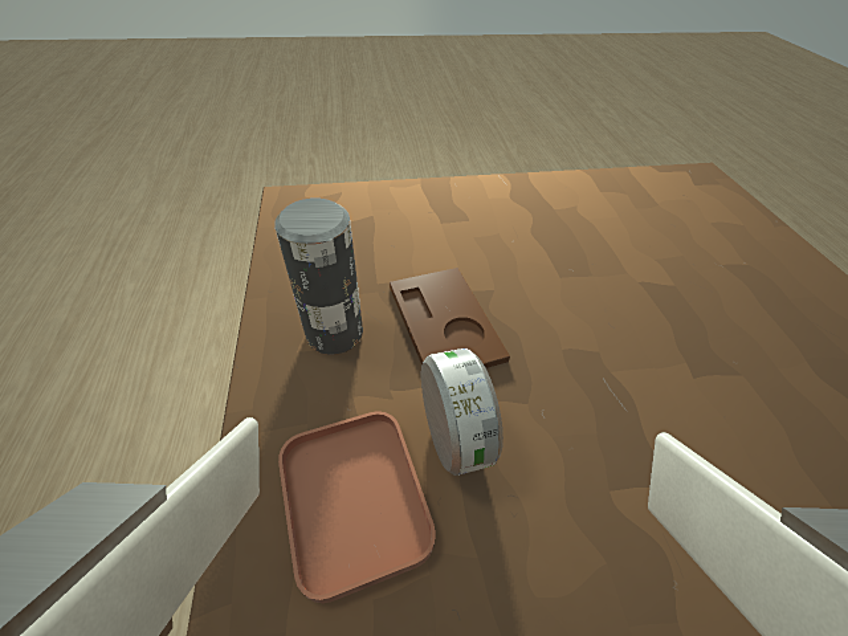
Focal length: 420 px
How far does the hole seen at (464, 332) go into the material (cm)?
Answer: 0.5
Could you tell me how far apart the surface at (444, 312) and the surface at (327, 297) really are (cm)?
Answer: 12.8
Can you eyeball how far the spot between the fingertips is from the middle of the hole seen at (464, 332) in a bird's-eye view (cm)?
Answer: 21.3
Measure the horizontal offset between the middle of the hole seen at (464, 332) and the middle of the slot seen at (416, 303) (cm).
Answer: 5.8
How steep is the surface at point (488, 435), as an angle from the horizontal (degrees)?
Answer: 55
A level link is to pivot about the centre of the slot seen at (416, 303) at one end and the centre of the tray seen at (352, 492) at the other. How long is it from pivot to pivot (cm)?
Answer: 19.0
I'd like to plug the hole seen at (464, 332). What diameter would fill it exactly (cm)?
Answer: 3.8
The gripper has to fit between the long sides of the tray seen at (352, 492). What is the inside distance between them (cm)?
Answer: 8.6
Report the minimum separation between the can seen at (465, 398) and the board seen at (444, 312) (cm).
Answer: 2.0
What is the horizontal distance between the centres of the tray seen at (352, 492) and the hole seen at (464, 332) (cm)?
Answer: 17.3
